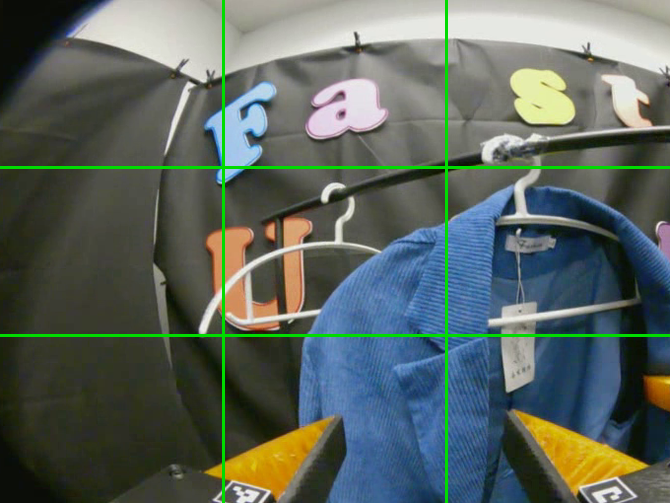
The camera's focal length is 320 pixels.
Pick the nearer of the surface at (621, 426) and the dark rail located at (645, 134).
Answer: the dark rail located at (645, 134)
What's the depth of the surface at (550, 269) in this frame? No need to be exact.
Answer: 226 millimeters
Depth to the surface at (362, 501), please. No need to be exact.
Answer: 193 millimeters
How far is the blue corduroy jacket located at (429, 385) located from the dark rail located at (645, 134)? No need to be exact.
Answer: 287 millimeters
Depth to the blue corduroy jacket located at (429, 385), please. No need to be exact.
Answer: 202 millimeters
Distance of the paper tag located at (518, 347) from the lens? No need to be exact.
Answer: 215 millimeters
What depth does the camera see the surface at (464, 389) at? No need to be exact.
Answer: 187 millimeters
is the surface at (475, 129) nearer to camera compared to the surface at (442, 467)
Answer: nope
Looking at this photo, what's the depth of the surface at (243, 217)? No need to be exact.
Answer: 796 millimeters
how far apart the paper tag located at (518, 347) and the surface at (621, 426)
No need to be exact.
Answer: 186 millimeters
